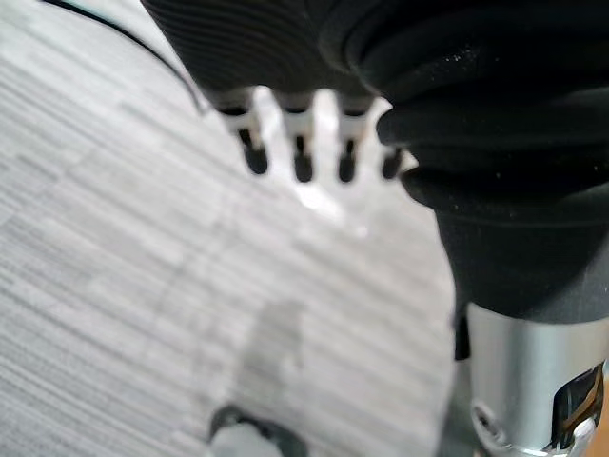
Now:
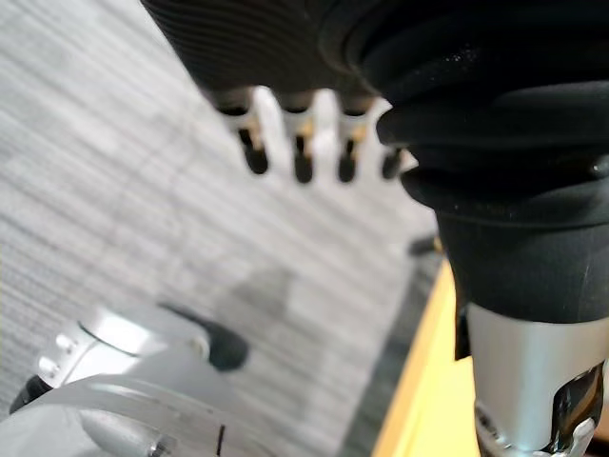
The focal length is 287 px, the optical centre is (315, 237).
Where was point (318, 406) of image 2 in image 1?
out of view
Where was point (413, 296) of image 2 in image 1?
[463, 372]
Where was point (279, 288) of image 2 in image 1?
[331, 378]
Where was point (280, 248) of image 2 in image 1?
[328, 335]
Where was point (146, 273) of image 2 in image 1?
[209, 377]
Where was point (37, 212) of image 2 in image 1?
[114, 328]
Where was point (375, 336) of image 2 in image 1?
[430, 421]
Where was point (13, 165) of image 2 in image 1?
[93, 285]
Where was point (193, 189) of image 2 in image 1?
[247, 288]
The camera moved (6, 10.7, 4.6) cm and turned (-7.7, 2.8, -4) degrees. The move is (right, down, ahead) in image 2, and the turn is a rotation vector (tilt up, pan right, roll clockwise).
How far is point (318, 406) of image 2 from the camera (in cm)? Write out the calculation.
In image 1: out of view, so can't triangulate
Estimated depth ≈ 57.2 cm
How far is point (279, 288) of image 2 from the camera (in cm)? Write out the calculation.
In image 1: (331, 378)
Lens distortion: small
Corrected for the turn = (331, 378) rotated by (7.7, -2.8, 4) degrees = (308, 333)
Parallax in y = 333 - 288 = 45 px
Pixels from centre = 333 - 237 = 96 px
Depth = (focal length * move down - pixels from centre * move ahead) / parallax = (287 * 10.7 - 96 * 4.6) / 45 = (3070.9 - 441.6) / 45 = 2629.3 / 45 = 58.4 cm
